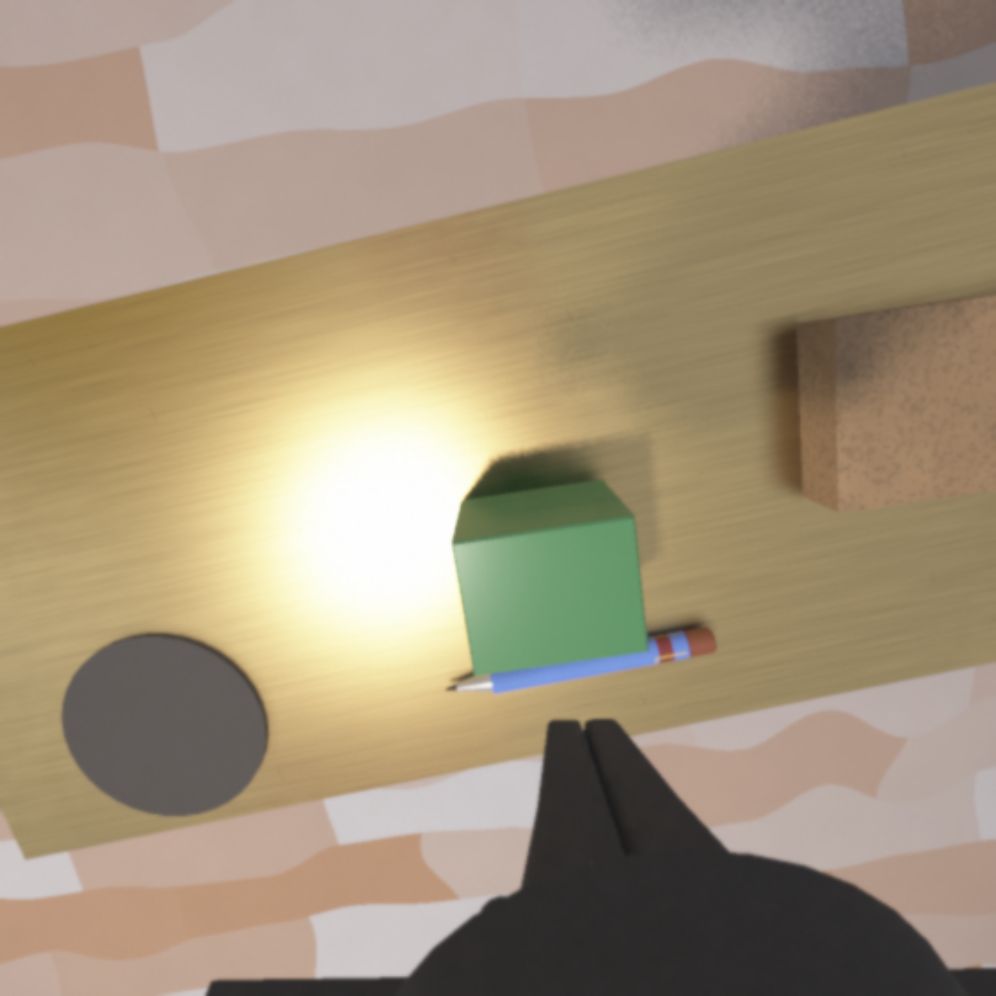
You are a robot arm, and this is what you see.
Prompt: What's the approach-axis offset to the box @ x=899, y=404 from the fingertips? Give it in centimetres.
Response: About 13.5 centimetres along the axis.

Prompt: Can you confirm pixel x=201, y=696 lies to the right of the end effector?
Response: no

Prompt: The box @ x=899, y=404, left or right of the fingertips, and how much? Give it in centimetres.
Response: My estimate is 14.5 centimetres right.

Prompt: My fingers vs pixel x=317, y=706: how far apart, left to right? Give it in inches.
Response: Should be 4.2 inches left.

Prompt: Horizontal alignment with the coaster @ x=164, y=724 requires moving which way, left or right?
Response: Pretty sure it's left.

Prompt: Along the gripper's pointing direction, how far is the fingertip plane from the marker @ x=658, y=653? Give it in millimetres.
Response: The marker @ x=658, y=653 is 151 millimetres ahead.

